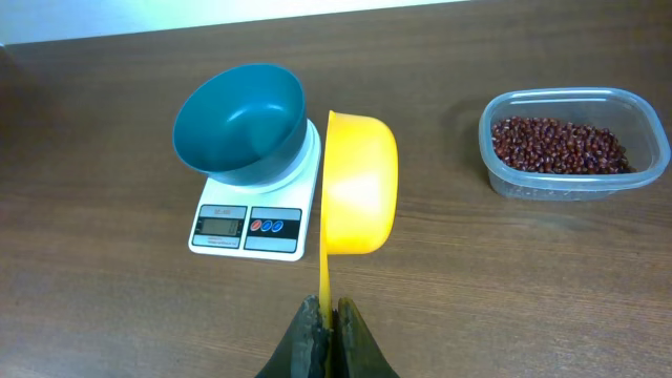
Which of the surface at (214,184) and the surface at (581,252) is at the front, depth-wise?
the surface at (581,252)
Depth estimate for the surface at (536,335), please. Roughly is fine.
about 32 cm
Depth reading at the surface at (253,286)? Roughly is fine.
about 41 cm
